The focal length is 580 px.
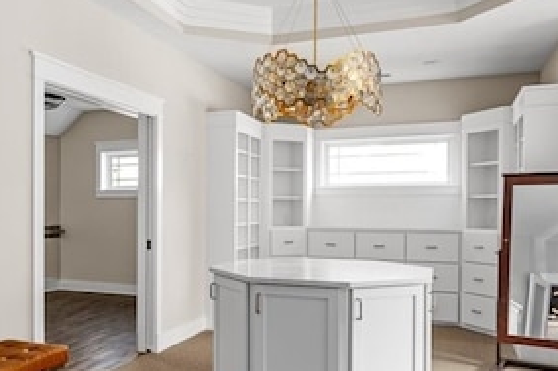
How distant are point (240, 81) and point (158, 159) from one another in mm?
2157

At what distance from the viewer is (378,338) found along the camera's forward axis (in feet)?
10.4

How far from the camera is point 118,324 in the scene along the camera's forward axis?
5.89 meters

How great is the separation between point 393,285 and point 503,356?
2625 millimetres

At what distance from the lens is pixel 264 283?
3.17m

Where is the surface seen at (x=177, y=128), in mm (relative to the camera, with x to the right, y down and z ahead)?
(-945, -520, 5270)

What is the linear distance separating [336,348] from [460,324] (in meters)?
3.74

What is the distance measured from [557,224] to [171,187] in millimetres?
3049

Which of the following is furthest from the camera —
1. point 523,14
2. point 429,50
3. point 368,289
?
point 429,50

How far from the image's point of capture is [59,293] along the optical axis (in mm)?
7694

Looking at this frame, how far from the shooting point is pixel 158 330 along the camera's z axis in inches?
191

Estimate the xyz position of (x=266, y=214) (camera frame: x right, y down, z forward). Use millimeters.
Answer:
(-178, 332, 6586)

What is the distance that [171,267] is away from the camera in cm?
513

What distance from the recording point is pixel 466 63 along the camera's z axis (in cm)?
629

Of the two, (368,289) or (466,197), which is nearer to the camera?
(368,289)

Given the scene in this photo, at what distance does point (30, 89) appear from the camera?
11.0ft

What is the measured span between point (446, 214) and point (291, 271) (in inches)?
156

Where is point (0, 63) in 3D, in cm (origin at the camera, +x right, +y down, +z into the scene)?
(-158, -69, 310)

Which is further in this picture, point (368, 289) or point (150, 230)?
point (150, 230)

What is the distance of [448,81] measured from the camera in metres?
7.07

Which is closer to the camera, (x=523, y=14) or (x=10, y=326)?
(x=10, y=326)

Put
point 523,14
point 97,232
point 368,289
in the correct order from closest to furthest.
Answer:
point 368,289
point 523,14
point 97,232

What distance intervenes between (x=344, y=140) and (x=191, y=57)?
7.57ft
